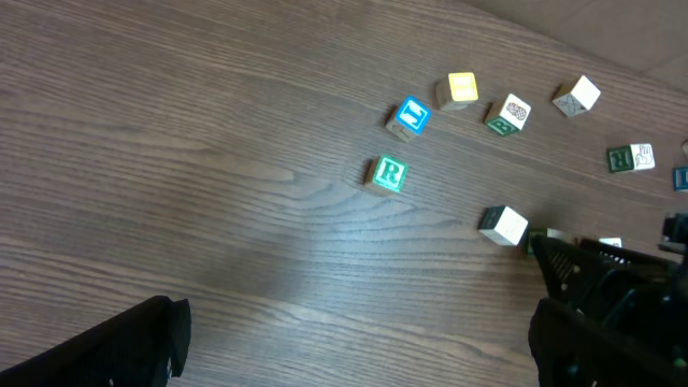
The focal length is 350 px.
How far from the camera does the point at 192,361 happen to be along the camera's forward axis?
0.31 metres

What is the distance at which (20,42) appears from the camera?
0.31 metres

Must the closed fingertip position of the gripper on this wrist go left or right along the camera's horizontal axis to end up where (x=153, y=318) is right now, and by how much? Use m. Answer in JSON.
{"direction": "left", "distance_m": 0.048}

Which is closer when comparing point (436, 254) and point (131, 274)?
point (131, 274)

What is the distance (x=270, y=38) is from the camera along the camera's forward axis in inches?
14.07

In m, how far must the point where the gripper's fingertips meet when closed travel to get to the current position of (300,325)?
0.25

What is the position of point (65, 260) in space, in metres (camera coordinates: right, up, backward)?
(-0.239, -0.056, -0.295)

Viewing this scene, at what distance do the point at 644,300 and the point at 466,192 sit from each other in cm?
17.4

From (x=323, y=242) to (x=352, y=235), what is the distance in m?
0.03

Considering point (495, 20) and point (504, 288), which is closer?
point (504, 288)

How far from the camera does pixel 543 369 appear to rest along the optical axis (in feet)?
0.28

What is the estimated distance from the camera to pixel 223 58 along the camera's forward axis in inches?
13.56

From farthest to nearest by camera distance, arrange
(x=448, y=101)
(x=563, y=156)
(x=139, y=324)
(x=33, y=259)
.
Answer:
(x=563, y=156)
(x=448, y=101)
(x=33, y=259)
(x=139, y=324)

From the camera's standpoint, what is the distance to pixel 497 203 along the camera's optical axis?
1.279 ft

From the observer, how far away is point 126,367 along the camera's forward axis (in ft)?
0.27

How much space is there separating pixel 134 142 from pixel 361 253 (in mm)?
237

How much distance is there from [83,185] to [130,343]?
0.29 m

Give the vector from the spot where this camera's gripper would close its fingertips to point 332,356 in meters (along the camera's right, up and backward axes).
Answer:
(-0.010, -0.121, -0.237)

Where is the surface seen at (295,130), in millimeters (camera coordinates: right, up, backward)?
(-50, 64, -351)

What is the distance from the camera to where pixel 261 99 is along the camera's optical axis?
34.8cm

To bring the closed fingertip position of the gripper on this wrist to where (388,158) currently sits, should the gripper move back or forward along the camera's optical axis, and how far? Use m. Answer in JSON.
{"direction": "forward", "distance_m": 0.240}

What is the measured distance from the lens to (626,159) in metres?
0.41

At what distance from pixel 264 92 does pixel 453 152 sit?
210mm

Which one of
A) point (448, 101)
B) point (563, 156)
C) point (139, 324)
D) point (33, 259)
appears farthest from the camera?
point (563, 156)

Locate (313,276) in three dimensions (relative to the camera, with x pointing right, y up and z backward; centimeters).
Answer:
(-3.0, -7.9, -33.8)

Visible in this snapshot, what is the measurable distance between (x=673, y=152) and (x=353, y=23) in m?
0.45

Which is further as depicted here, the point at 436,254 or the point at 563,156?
the point at 563,156
